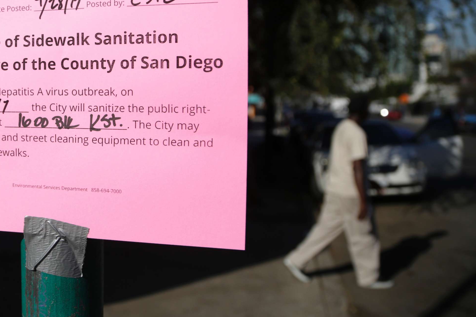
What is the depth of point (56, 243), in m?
0.46
